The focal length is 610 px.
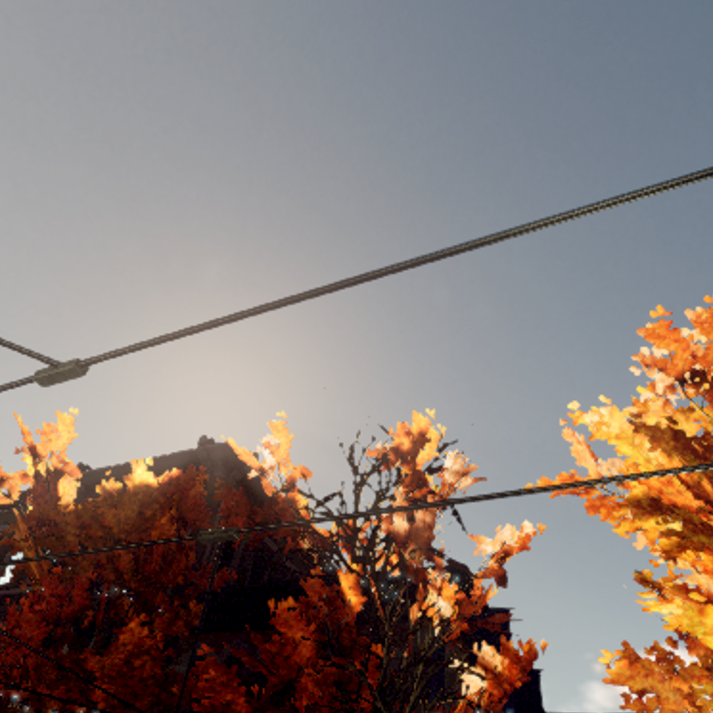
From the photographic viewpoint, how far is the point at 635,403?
266 inches

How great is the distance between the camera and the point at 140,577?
918 centimetres

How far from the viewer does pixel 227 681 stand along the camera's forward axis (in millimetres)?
6895

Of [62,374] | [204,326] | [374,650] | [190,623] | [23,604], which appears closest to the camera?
[204,326]

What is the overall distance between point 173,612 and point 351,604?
11.7 ft

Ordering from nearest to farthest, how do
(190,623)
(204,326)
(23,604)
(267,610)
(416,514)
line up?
(204,326), (416,514), (23,604), (190,623), (267,610)

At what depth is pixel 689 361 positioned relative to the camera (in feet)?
22.7

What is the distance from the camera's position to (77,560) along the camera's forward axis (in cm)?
942

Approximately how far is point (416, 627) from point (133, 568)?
5.13m

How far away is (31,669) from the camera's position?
786 centimetres

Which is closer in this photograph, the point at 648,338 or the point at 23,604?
the point at 648,338

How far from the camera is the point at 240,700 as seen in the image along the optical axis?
6506 millimetres

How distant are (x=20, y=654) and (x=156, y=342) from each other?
302 inches

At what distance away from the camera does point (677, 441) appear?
613 centimetres

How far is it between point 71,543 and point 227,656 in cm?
554

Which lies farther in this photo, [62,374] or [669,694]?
[669,694]

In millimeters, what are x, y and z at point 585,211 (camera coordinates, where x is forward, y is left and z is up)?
(1884, -660, 403)

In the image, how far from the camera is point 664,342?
702cm

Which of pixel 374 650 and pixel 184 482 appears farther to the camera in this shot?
pixel 184 482

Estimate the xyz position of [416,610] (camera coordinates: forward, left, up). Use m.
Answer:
(7.59, -0.77, -3.30)

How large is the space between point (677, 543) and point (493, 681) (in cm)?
270

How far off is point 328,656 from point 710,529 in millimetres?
4653

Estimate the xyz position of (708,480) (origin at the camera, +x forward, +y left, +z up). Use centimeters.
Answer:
(600, -340, -124)
